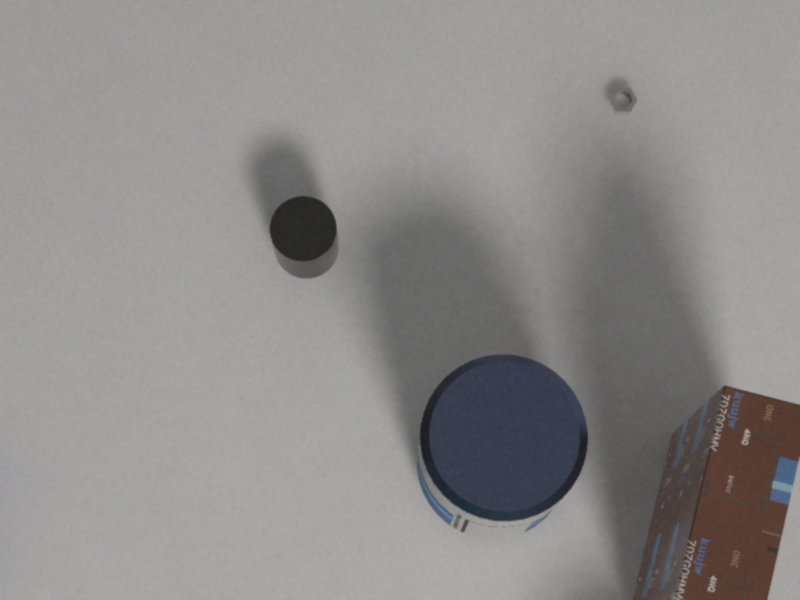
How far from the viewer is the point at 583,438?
893 millimetres

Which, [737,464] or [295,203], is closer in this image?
[737,464]

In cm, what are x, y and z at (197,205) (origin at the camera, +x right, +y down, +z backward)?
(-10.2, -4.7, -102.3)

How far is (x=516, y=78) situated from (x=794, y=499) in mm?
252

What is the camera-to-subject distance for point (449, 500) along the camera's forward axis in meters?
0.890

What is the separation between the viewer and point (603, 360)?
1.009 metres

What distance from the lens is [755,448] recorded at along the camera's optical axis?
2.751 ft

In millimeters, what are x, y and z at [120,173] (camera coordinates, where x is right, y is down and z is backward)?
(-141, -64, -1026)

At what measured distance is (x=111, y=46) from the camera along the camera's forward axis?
1.039 m

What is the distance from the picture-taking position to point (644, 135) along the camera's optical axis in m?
1.031

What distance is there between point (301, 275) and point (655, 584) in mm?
237

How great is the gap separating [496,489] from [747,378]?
0.183 meters

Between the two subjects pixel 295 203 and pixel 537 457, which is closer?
pixel 537 457

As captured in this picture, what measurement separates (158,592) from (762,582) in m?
0.309

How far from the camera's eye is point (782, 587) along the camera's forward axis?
3.243ft

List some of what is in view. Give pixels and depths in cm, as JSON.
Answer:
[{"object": "can", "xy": [500, 445], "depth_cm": 89.0}]

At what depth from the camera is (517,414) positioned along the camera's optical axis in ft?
2.930

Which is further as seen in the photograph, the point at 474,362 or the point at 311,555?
the point at 311,555
